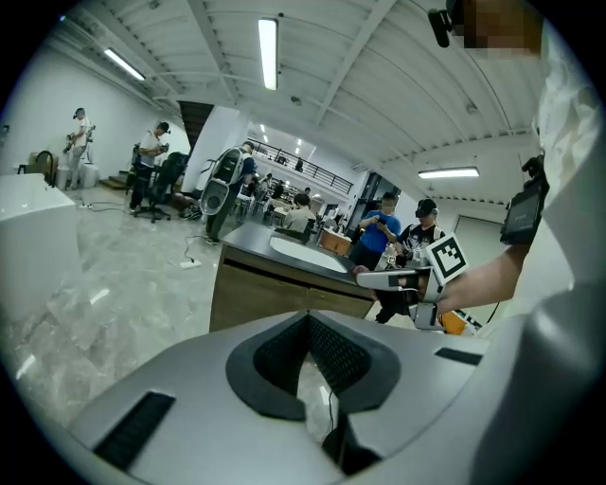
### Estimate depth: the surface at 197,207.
257 cm.

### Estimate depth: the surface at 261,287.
56 cm.

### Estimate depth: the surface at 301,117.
255 cm.

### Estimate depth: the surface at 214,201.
175 cm.

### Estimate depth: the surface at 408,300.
21 cm.

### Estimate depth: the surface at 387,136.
213 cm.

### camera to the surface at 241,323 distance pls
60 cm.

